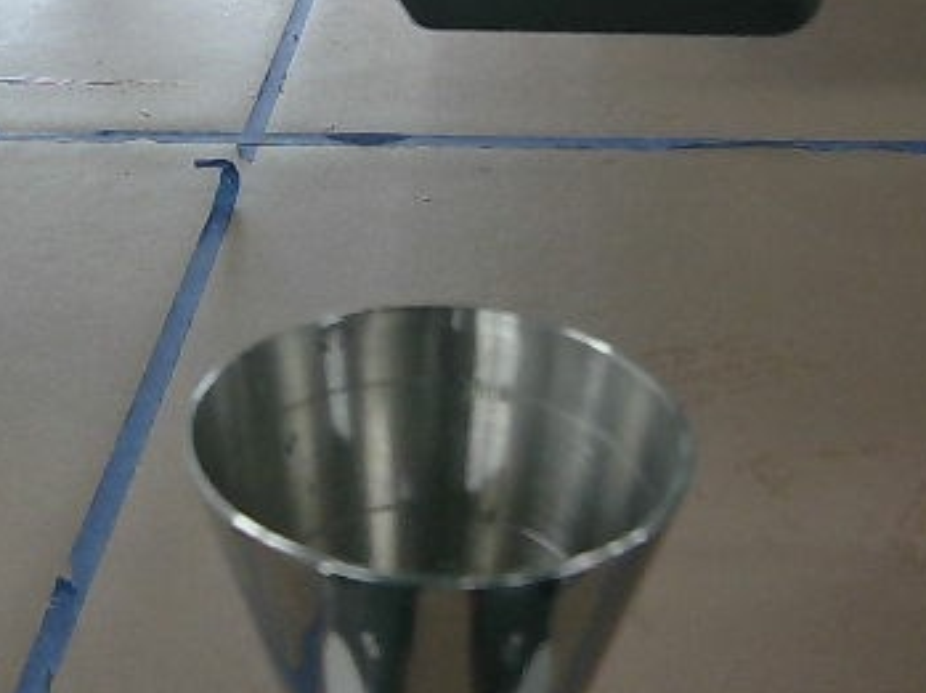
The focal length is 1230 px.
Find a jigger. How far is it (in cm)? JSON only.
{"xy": [375, 476], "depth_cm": 22.3}
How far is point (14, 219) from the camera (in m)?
0.543
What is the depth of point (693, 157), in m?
0.547
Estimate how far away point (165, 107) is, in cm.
62.4
